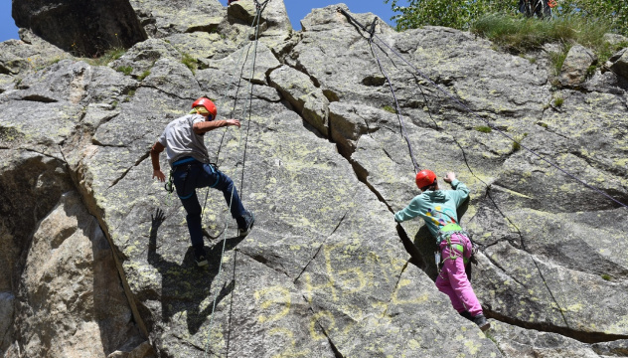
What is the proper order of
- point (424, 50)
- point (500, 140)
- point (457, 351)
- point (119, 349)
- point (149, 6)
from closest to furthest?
point (457, 351)
point (119, 349)
point (500, 140)
point (424, 50)
point (149, 6)

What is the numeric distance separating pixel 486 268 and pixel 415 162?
220 centimetres

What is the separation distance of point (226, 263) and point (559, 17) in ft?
32.0

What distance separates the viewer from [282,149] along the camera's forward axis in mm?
8680

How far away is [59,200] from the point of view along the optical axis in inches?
324

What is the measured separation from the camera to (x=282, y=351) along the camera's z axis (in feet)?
20.1

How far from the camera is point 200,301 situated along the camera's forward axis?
6.47 m

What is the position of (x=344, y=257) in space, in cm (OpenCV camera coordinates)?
(42, 107, 695)

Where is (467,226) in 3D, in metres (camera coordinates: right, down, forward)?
(2.29, 0.71, 7.57)

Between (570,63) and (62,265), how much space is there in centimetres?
995

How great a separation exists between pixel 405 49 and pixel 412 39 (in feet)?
1.41

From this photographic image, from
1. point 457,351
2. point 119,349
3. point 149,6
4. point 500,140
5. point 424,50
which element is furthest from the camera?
point 149,6

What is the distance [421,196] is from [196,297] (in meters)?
3.40

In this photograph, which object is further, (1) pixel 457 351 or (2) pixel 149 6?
(2) pixel 149 6

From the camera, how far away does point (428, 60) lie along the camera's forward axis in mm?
10680

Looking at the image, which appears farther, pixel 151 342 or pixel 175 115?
pixel 175 115

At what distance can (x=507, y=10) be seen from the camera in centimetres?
1670

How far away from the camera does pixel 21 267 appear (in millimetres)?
8391

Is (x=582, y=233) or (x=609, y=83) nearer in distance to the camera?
(x=582, y=233)

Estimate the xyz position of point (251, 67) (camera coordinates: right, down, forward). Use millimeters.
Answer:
(-1294, -2330, 10555)

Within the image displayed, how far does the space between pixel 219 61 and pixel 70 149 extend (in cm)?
381

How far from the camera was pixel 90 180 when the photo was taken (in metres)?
7.63

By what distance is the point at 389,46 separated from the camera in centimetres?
1120
